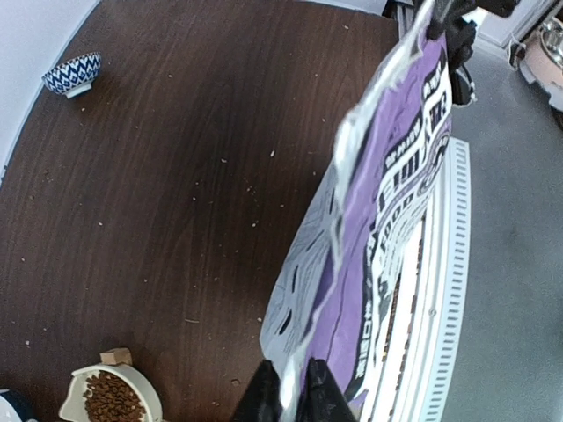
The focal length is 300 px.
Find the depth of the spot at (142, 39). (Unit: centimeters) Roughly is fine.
Roughly 45 cm
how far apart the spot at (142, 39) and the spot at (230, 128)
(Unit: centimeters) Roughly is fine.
Roughly 30 cm
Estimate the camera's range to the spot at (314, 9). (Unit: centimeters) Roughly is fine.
Roughly 48 cm
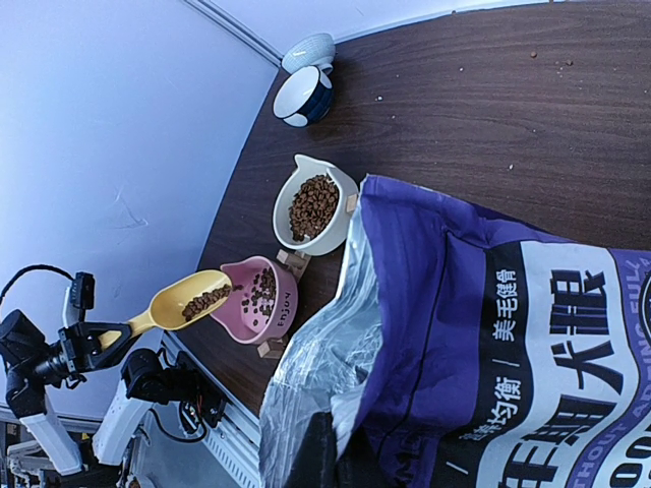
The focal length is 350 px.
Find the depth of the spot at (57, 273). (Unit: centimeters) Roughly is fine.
Roughly 55 cm
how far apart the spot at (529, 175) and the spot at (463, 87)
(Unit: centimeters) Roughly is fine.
Roughly 17 cm
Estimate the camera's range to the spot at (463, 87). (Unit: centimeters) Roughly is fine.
Roughly 41 cm
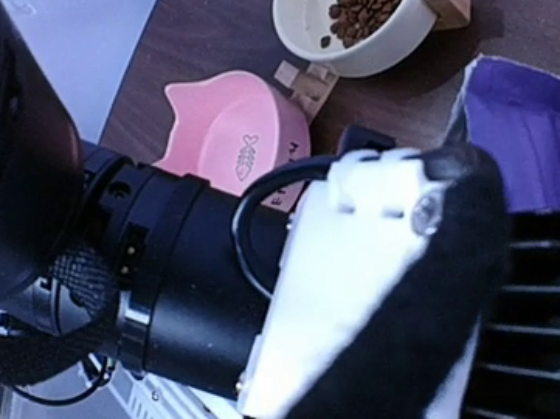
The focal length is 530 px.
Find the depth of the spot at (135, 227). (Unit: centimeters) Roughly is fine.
Roughly 13 cm
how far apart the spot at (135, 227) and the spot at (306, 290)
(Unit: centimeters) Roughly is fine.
Roughly 6 cm
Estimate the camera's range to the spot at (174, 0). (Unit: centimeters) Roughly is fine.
Roughly 58 cm
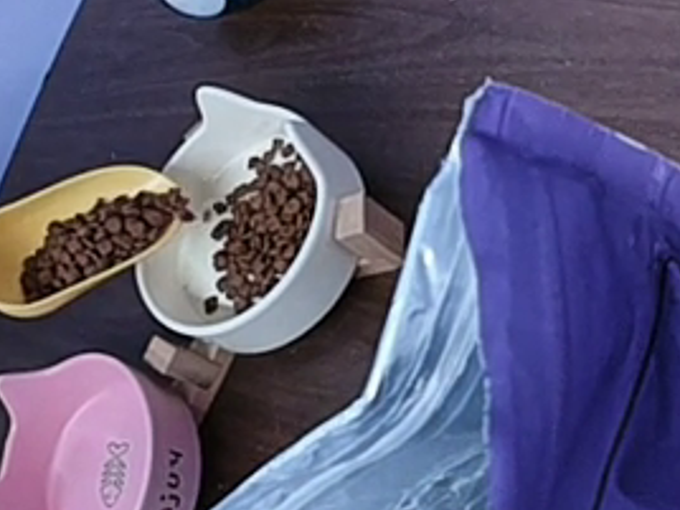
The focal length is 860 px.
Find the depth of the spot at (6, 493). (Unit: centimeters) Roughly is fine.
Roughly 46 cm
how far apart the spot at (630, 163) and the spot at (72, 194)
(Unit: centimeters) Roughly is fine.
Roughly 35 cm
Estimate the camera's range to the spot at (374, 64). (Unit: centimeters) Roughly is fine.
Roughly 49 cm
